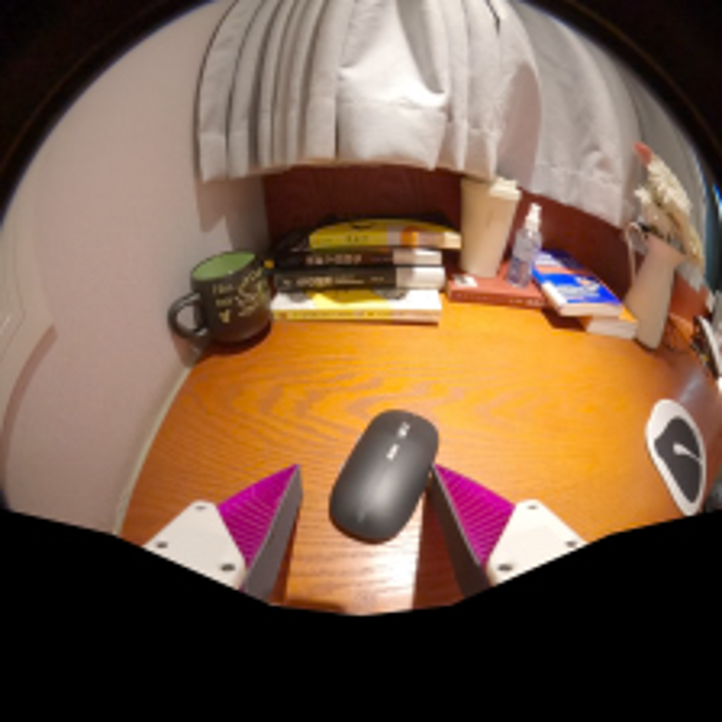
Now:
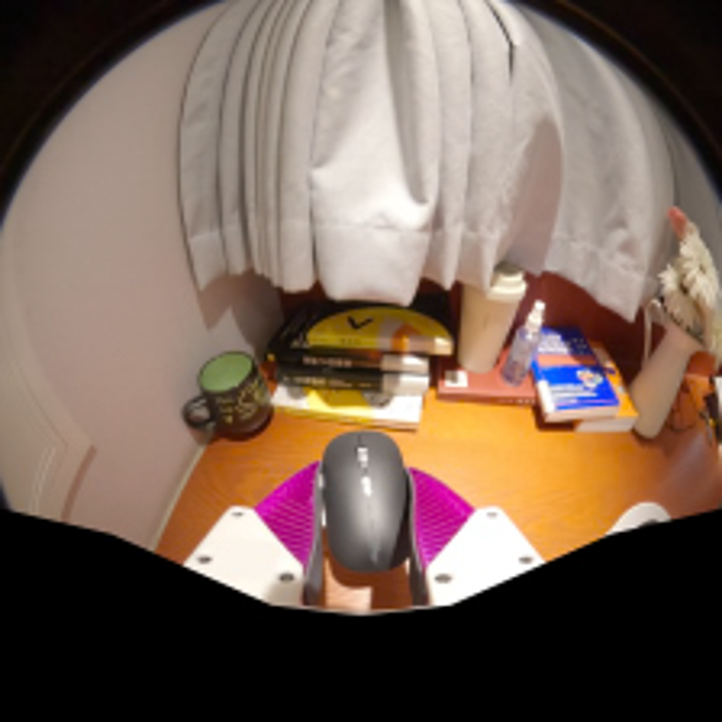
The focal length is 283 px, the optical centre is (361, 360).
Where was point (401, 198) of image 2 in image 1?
[420, 89]
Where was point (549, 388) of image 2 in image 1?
[555, 288]
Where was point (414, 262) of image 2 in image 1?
[436, 133]
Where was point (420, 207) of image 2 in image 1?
[438, 96]
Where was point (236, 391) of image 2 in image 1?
[238, 276]
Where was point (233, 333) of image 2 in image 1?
[225, 243]
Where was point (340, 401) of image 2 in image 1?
[350, 298]
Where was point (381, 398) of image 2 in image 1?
[396, 292]
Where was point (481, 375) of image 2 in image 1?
[488, 279]
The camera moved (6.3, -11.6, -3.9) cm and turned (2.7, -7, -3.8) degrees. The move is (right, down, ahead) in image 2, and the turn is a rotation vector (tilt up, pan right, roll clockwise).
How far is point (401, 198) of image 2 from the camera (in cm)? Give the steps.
In image 1: (420, 89)
Lens distortion: too large to triangulate
Estimated depth: about 21.0 cm
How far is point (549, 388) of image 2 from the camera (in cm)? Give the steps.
In image 1: (555, 288)
Lens distortion: too large to triangulate
Estimated depth: about 34.8 cm
